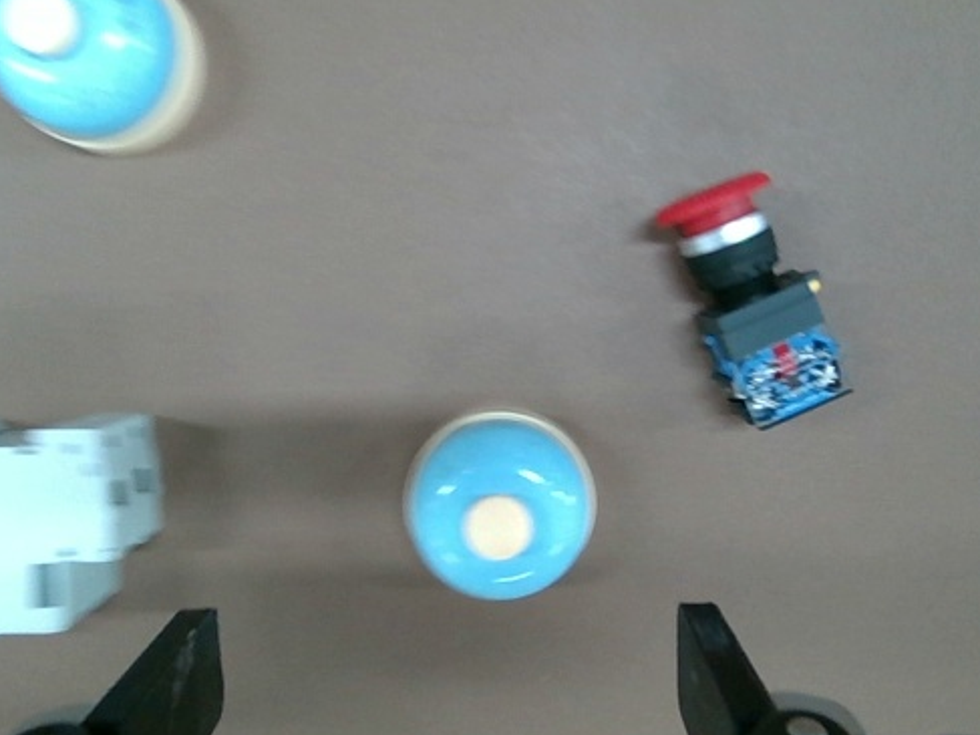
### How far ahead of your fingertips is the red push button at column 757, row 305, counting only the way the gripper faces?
0.085 m

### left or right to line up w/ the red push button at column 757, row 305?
right

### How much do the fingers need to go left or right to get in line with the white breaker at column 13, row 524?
0.142 m left

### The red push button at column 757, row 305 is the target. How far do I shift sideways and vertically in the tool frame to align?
0.092 m right / 0.060 m up

